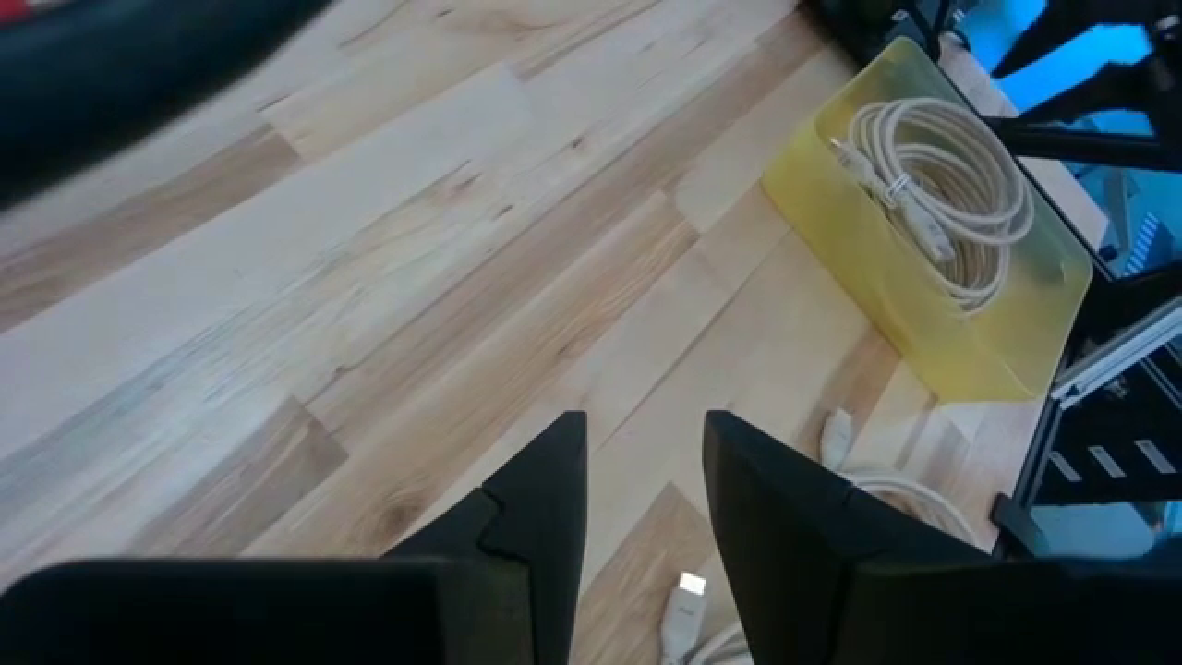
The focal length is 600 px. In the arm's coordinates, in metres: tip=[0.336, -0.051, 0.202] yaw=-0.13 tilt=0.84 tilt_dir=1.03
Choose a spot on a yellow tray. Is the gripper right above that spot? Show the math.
Yellow tray: pixel (983, 357)
Where the gripper would land: (440, 538)
Offset right in the picture ~ 0.357 m
Offset up in the picture ~ 0.127 m
Picture right, in the arm's axes = (cos(yaw), sin(yaw)) = (cos(-0.13), sin(-0.13)) = (0.992, -0.130)
Picture up, in the arm's axes = (-sin(yaw), cos(yaw)) = (0.130, 0.992)
Move = offset right * picture right + offset up * picture up = 0.357 * (0.992, -0.130) + 0.127 * (0.130, 0.992) = (0.371, 0.080) m
New position = tip + move = (0.336, -0.051) + (0.371, 0.080) = (0.707, 0.029) m
Distance to move = sqrt(0.371**2 + 0.080**2) = 0.380 m
Lined up (within 0.02 m)? 0.380 >= 0.02, so no
